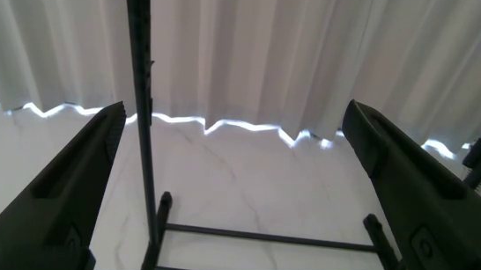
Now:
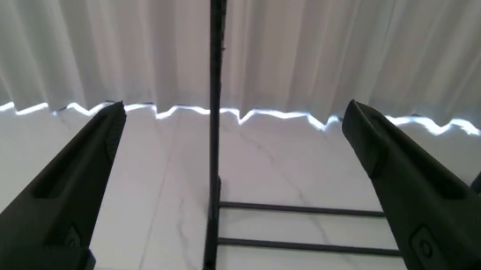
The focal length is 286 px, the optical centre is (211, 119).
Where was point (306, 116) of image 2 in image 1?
[276, 130]
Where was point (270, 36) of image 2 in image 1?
[239, 43]
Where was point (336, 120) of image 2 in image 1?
[307, 135]
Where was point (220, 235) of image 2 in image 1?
[159, 263]
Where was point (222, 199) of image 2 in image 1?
[170, 219]
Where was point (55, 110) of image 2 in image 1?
[10, 110]
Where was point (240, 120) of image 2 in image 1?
[205, 130]
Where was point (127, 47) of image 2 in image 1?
[86, 46]
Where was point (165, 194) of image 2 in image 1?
[108, 211]
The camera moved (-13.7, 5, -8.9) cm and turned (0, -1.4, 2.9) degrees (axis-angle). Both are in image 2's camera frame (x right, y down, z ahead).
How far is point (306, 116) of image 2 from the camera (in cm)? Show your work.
In image 1: (276, 130)
Lens distortion: small
Without the rotation = (276, 130) rotated by (0, 1.4, -2.9) degrees = (284, 127)
Shift in x = 284 - 306 = -22 px
Pixels from centre = 284 - 211 = 73 px
Depth = (focal length * move right - pixels from centre * move ahead) / shift = (286 * (-13.7) - 73 * (-8.9)) / (-22) = (-3918.2 - (-649.7)) / (-22) = -3268.5 / (-22) = 148.6 cm
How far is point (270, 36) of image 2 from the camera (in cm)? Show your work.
In image 1: (239, 43)
Lens distortion: small
Without the rotation = (239, 43) rotated by (0, 1.4, -2.9) degrees = (242, 41)
Shift in x = 242 - 270 = -28 px
Pixels from centre = 242 - 211 = 31 px
Depth = (focal length * move right - pixels from centre * move ahead) / shift = (286 * (-13.7) - 31 * (-8.9)) / (-28) = (-3918.2 - (-275.9)) / (-28) = -3642.3 / (-28) = 130.1 cm
